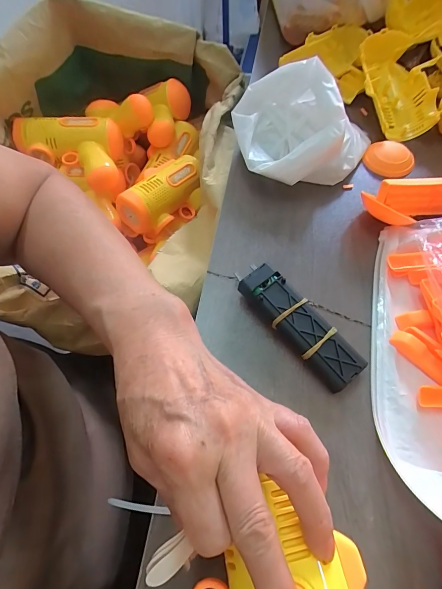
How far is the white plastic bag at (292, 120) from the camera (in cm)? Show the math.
Edges: (269, 74), (334, 185)
Actual span ≈ 13.3 cm
Span in pixels = sqrt((334 - 269)^2 + (185 - 74)^2) = 129 px
Focal length ≈ 330 px
Distance from the camera = focal length * actual span / span in pixels = 330 * 13.3 / 129 = 34.0 cm
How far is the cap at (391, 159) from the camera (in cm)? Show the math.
Edges: (362, 159), (414, 159)
Actual span ≈ 5.8 cm
Span in pixels = 414 - 362 = 52 px
Distance from the camera = focal length * actual span / span in pixels = 330 * 5.8 / 52 = 36.8 cm
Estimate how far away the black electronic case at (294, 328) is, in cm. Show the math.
Edges: (250, 273), (352, 379)
Actual span ≈ 11.5 cm
Span in pixels = sqrt((352 - 250)^2 + (379 - 273)^2) = 147 px
Distance from the camera = focal length * actual span / span in pixels = 330 * 11.5 / 147 = 25.8 cm
